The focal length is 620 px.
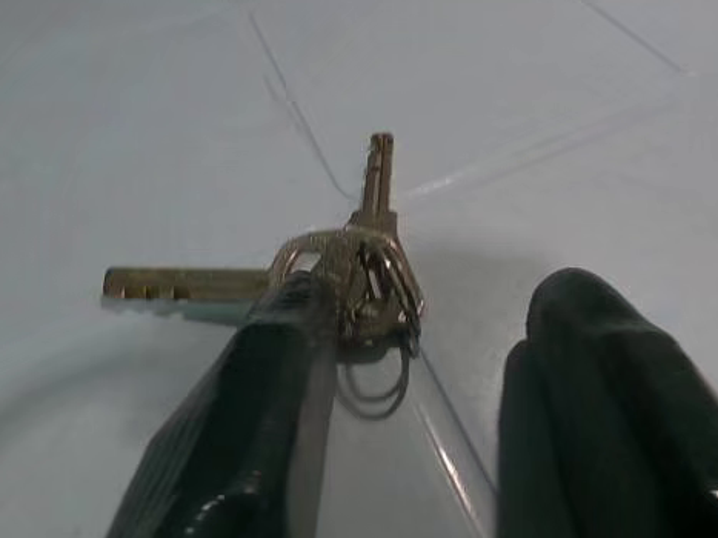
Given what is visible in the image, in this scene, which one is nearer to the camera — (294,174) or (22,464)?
(22,464)

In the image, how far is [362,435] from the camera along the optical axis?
0.317 ft

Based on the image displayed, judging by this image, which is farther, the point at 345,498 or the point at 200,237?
the point at 200,237

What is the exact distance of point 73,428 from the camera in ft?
0.326

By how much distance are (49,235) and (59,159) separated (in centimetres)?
2.9

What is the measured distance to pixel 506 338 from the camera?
0.359ft

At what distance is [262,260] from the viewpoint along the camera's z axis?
4.85 inches

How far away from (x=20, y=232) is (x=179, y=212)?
0.032 meters

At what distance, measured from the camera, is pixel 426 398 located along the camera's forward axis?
3.98 inches

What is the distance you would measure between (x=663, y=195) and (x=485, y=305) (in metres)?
0.056

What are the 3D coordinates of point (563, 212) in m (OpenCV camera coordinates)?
(0.044, -0.012, 0.134)

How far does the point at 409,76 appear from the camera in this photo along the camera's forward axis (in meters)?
0.177

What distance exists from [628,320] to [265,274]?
0.063 m

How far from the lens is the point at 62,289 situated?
0.120 meters

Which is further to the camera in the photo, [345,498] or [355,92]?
[355,92]

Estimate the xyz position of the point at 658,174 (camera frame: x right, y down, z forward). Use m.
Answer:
(0.070, -0.022, 0.143)

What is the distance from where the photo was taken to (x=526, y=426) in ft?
0.319
